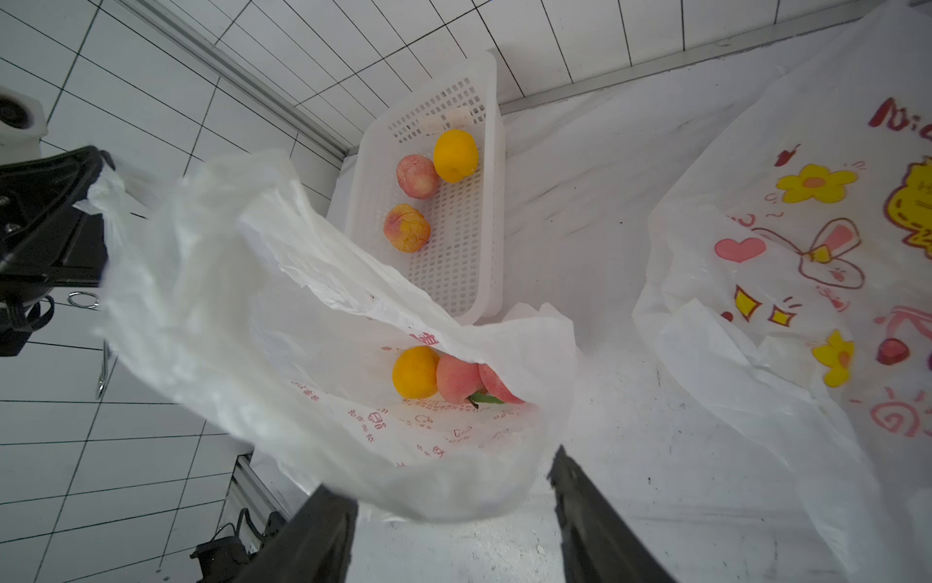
In photo terms, if a rope tied to the bag near (784, 308) is pulled leftwards, does the bag near (784, 308) move away from the centre or toward the centre? Toward the centre.
Turning the picture 90 degrees anticlockwise into portrait, which half would hold the bag near (784, 308), the bottom or top? Top.
